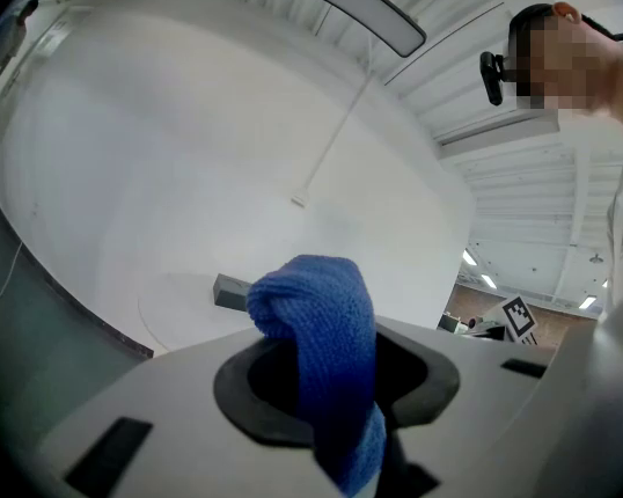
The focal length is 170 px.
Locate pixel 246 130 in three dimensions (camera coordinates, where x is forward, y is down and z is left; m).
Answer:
(0.836, -0.660, 0.386)

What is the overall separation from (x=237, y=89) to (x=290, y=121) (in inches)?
15.20

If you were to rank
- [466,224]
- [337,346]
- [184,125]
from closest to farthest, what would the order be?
[337,346] < [184,125] < [466,224]

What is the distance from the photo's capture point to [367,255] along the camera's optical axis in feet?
3.892

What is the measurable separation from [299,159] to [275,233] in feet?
1.507

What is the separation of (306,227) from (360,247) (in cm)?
40.7

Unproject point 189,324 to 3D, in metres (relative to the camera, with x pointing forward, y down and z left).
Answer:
(0.441, 0.222, 0.351)

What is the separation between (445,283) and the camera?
158.0 centimetres

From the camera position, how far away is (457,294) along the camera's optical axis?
4.835 meters

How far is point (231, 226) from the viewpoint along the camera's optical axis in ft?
2.954

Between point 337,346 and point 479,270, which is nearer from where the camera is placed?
point 337,346

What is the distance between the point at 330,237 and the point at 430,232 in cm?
101.2

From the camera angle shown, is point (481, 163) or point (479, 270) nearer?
point (481, 163)

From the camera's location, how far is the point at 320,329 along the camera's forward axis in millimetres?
78

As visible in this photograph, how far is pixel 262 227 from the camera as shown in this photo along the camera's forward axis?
0.950 metres

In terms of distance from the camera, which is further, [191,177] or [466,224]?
[466,224]

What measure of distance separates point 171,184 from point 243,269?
605 mm

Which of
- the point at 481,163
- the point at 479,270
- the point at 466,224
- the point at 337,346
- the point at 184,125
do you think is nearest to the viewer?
the point at 337,346

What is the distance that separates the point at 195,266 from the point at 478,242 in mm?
4224

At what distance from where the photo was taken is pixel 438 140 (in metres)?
1.278

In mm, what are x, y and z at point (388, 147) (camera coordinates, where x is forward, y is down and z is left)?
(1120, -772, -581)

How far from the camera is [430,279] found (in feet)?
4.834

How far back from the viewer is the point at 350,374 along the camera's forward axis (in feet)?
0.254
